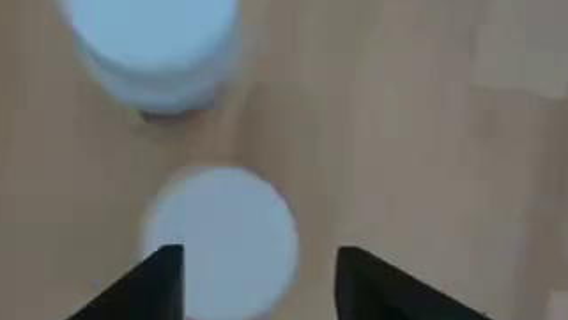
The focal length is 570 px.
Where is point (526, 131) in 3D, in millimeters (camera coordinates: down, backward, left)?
(-11, -245, -97)

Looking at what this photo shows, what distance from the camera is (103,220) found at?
0.694 ft

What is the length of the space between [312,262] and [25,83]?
0.130 meters

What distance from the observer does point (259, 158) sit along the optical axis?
22.4 cm

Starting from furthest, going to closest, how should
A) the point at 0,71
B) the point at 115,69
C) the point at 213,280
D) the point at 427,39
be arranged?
the point at 427,39 → the point at 0,71 → the point at 213,280 → the point at 115,69

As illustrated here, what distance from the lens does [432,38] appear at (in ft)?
0.790

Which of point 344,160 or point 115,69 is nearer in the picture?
point 115,69

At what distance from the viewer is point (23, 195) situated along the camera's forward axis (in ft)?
0.677

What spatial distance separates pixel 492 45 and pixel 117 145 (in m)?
0.157

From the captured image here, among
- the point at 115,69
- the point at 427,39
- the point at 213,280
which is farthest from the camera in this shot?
the point at 427,39

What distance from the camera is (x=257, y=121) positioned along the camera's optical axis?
0.225m

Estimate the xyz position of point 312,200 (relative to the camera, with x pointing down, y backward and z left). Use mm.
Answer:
(16, -227, -10)

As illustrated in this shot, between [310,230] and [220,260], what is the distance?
0.250 feet

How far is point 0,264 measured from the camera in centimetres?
20.3

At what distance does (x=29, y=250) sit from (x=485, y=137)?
18.5cm

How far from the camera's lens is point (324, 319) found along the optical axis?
22.5cm

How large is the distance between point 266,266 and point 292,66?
9.8cm

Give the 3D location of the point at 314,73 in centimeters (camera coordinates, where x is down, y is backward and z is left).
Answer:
(-3.4, -23.1, -1.1)

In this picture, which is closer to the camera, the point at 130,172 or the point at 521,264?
the point at 130,172

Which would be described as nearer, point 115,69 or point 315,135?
point 115,69

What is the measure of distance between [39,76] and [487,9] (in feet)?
0.595

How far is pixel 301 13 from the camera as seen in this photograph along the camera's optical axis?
231mm

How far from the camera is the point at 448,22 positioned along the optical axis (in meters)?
0.243
